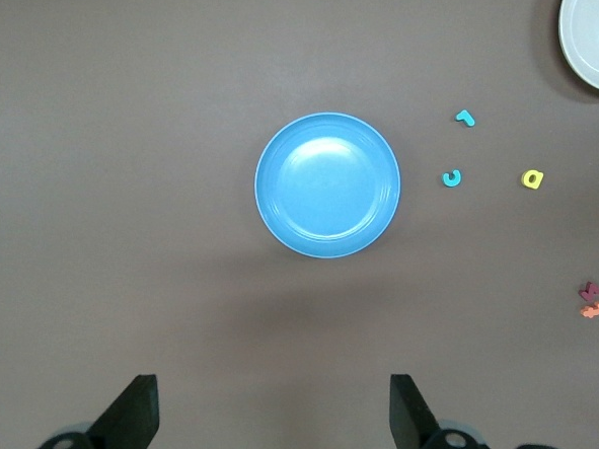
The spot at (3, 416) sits 618 mm from the camera.
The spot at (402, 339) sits 593 mm from the camera.
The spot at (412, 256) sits 573 mm from the camera.
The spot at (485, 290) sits 580 mm from the camera.
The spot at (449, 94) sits 537 mm from the camera.
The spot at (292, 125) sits 523 mm from the camera.
